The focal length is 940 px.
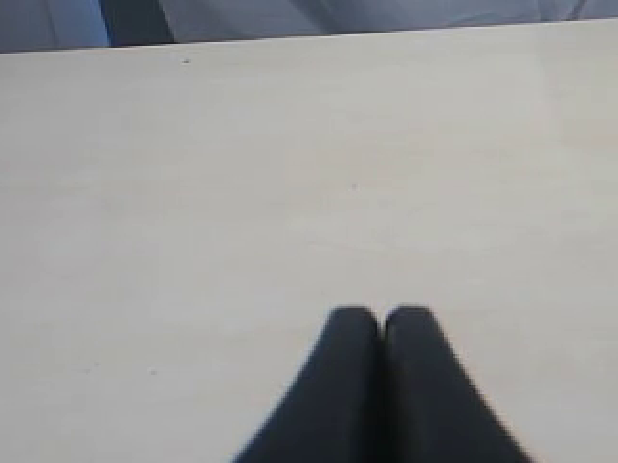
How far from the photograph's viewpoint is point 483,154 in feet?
1.723

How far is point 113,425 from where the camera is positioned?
39.2 cm

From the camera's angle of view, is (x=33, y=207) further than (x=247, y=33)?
No

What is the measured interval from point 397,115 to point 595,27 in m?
0.180

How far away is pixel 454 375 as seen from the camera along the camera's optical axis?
99mm

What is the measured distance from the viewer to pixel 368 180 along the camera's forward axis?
0.515 metres

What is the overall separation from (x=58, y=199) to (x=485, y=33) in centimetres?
31.4

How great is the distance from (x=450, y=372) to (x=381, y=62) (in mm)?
555

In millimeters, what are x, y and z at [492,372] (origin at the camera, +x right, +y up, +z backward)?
(75, -57, -388)

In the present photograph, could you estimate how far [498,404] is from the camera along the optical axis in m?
0.375

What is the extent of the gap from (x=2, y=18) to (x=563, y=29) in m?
0.687

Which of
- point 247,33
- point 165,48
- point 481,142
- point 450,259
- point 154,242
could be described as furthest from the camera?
point 247,33

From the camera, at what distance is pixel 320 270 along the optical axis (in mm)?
456

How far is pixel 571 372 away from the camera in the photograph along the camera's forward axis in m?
0.383

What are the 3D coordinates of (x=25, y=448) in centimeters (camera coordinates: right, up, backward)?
(-10.9, -8.3, -38.9)

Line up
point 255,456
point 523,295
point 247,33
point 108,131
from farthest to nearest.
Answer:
1. point 247,33
2. point 108,131
3. point 523,295
4. point 255,456

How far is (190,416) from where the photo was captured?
1.285 ft

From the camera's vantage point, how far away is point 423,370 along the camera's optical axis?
0.099m

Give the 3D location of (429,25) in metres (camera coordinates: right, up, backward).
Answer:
(0.111, 0.190, -0.852)

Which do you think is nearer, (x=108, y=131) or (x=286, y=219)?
(x=286, y=219)

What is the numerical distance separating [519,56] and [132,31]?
54.9 centimetres

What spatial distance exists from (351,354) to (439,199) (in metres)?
0.396
